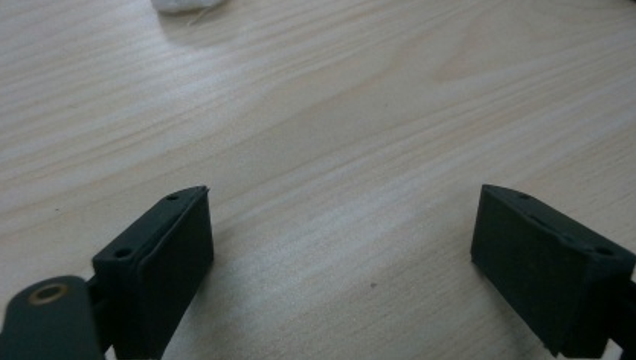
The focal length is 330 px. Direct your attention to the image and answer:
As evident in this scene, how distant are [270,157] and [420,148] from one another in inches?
2.23

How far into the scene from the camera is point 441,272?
0.104 m

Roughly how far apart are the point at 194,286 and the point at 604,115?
166mm

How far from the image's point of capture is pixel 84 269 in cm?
10.3

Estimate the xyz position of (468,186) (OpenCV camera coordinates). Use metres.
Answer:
(0.054, 0.002, 0.118)

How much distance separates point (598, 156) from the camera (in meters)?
0.125

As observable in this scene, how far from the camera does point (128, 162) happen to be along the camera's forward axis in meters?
0.121

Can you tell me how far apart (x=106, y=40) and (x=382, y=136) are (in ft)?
0.438

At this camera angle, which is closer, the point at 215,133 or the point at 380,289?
the point at 380,289

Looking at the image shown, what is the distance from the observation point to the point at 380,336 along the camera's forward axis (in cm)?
9.5

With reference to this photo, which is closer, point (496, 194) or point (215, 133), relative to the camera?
point (496, 194)

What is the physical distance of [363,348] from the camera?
94mm

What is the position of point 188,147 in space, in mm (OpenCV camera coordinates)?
(-49, -12, 125)

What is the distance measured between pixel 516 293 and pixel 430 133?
69mm

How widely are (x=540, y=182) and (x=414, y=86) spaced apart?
61mm

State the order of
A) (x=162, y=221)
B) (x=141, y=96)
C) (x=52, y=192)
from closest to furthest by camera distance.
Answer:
(x=162, y=221) → (x=52, y=192) → (x=141, y=96)

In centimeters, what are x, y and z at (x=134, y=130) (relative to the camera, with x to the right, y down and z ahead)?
(-7.1, -1.9, 12.8)

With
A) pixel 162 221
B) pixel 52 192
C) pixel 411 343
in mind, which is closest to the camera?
pixel 162 221

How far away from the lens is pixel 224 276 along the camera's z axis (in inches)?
4.04

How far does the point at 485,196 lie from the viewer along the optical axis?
0.278ft

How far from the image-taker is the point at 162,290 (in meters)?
0.066

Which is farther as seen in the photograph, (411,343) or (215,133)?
(215,133)

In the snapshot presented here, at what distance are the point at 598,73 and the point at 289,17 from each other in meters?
0.143
